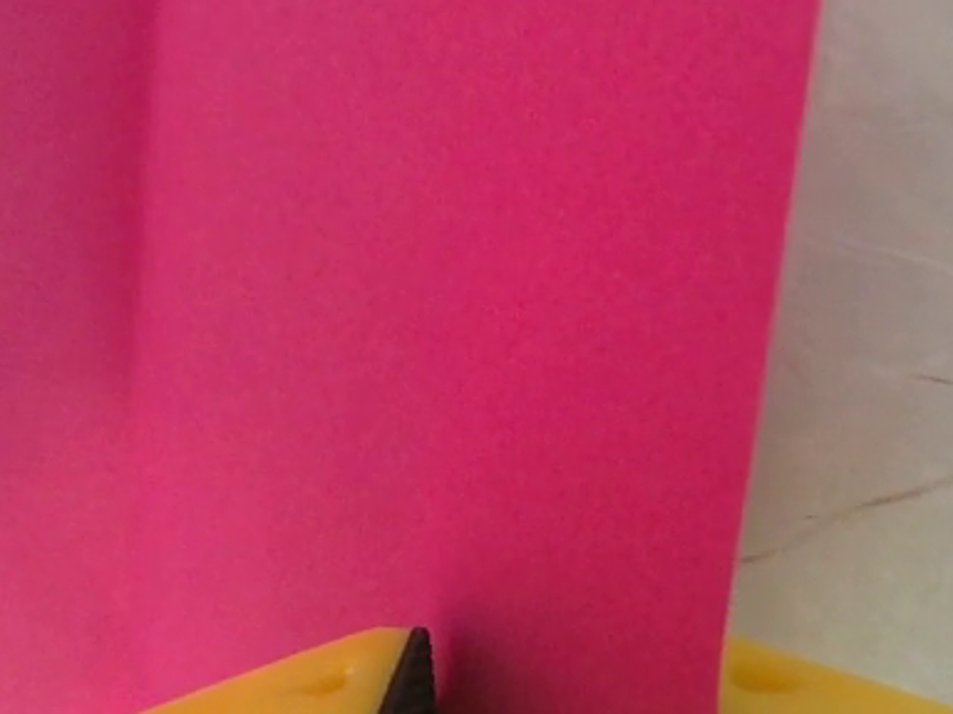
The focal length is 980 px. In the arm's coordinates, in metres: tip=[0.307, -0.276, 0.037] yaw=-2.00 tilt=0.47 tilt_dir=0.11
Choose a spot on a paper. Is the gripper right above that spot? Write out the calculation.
Paper: at (371, 209)
Spot straight below the gripper: (542, 670)
Gap right in the picture ≈ -0.024 m
Gap up in the picture ≈ 0.046 m
Picture right, in the arm's axes = (cos(yaw), sin(yaw)) = (cos(-2.00), sin(-2.00)) = (-0.416, -0.909)
Picture up, in the arm's axes = (-sin(yaw), cos(yaw)) = (0.909, -0.416)
Move = gap right * picture right + gap up * picture up = -0.024 * (-0.416, -0.909) + 0.046 * (0.909, -0.416) = (0.052, 0.003) m
New position = tip + move = (0.307, -0.276) + (0.052, 0.003) = (0.359, -0.273) m
Distance to move = sqrt(0.052^2 + 0.003^2) = 0.052 m
Lined up (within 0.02 m)? 0.052 >= 0.02, so no
